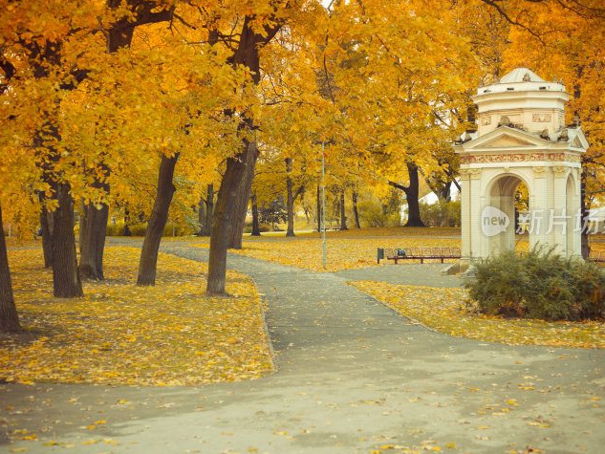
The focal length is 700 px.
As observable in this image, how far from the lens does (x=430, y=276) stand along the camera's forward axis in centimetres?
2631

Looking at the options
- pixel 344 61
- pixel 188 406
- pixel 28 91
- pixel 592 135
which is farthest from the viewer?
pixel 344 61

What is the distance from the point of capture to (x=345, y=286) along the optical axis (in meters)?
22.7

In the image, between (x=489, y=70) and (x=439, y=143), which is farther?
(x=439, y=143)

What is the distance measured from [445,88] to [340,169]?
718 cm

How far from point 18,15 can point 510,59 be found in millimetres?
26206

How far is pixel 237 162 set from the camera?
17.6m

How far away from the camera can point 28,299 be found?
58.2ft

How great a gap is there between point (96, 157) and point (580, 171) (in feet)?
65.3

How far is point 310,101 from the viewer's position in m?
14.1

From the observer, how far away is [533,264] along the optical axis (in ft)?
53.3

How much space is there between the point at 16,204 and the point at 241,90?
53.6 ft

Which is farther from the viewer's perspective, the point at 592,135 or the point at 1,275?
the point at 592,135

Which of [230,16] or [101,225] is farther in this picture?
[101,225]

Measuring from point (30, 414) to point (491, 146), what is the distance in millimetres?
20222

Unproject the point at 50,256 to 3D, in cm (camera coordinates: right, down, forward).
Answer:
(-989, 116, 2772)

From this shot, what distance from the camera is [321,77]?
26230 mm

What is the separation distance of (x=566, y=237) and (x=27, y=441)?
21.5 meters

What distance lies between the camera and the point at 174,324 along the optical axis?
14.4 metres

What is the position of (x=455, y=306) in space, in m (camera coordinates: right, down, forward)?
(3.95, 2.05, 18.16)

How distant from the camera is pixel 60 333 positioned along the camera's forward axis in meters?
13.1

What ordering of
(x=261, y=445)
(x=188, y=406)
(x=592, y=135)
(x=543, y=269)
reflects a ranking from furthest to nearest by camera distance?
(x=592, y=135)
(x=543, y=269)
(x=188, y=406)
(x=261, y=445)

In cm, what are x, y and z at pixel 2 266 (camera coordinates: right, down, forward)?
(-531, 69, 1253)
